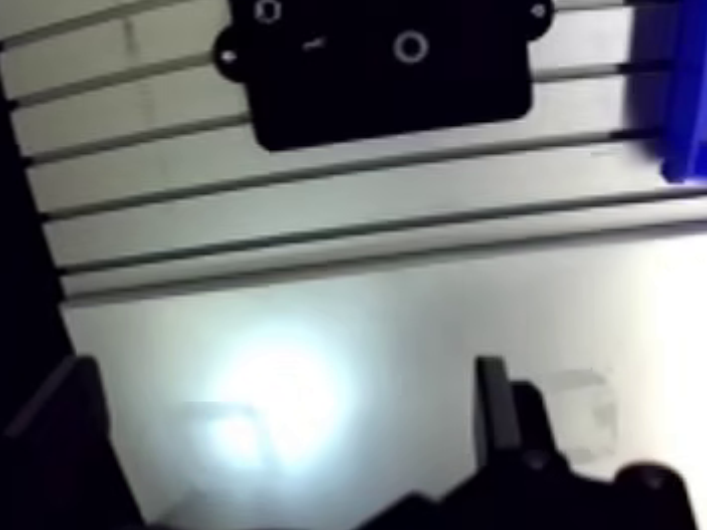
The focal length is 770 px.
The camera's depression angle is 67 degrees.
